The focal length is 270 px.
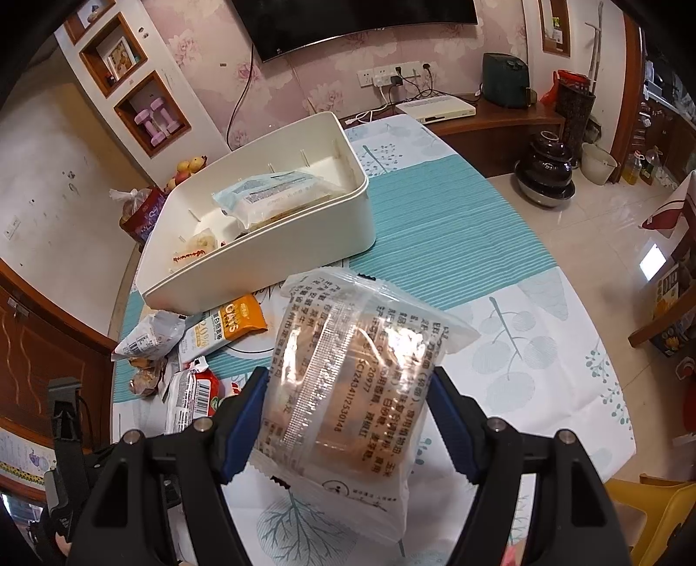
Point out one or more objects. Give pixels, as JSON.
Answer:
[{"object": "clear cake pack", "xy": [361, 383]}]

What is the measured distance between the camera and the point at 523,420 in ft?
0.53

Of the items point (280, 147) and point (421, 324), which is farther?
point (280, 147)

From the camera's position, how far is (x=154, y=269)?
1.016 feet

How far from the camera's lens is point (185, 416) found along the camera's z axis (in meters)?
0.21

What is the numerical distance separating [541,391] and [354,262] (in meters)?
0.23

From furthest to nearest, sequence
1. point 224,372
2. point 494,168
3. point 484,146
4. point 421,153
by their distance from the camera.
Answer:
1. point 494,168
2. point 484,146
3. point 421,153
4. point 224,372

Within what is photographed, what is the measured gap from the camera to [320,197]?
0.33 m

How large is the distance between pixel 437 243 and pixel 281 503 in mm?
301

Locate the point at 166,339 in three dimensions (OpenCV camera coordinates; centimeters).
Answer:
(-20.2, 4.5, 24.5)

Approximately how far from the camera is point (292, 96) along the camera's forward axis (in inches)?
39.65

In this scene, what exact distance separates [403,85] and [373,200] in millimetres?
1221

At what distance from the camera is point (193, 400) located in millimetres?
219

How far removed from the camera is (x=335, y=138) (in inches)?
14.58

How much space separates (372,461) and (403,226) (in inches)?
10.16

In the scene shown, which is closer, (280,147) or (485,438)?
(485,438)

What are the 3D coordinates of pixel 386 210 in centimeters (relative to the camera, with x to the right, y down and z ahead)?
(4.8, -11.0, 31.3)

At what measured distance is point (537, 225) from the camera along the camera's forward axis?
3.259 feet
